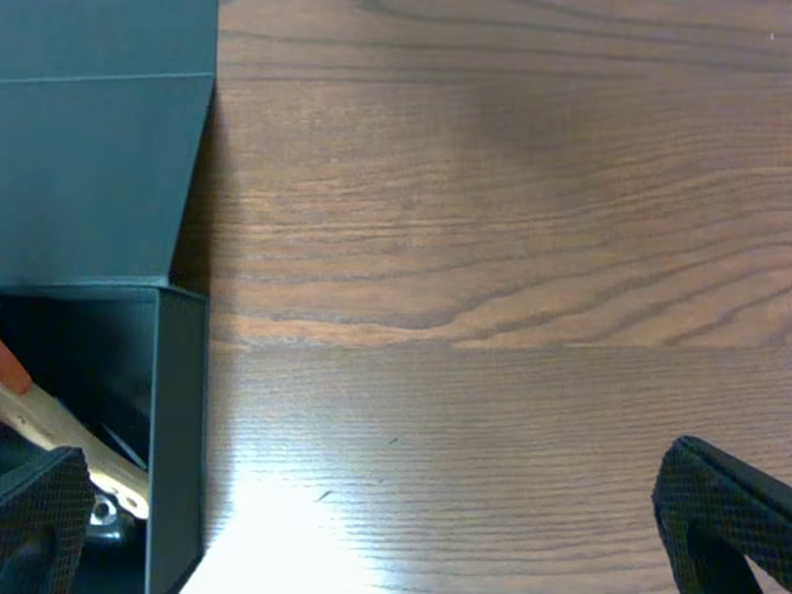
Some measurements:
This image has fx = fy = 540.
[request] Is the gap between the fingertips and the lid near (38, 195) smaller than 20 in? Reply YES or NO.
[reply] YES
